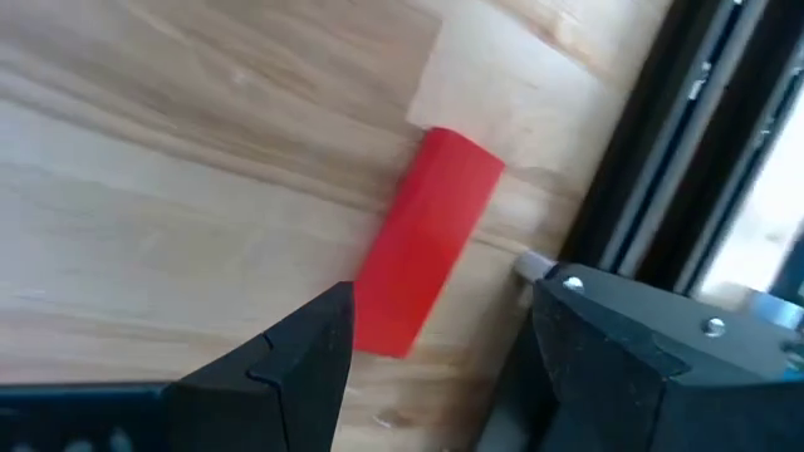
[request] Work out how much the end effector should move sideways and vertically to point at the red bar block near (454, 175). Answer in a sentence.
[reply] Pointing the fingers straight at the red bar block near (454, 175) calls for a shift of 0.3 centimeters right and 2.6 centimeters up.
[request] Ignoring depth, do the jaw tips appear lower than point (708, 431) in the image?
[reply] No.
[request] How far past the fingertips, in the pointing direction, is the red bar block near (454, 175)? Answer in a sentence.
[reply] The forward distance from the fingertips along the tool axis to the red bar block near (454, 175) is 3.2 centimeters.
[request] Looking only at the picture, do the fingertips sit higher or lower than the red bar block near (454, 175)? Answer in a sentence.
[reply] The fingertips are lower in the picture.
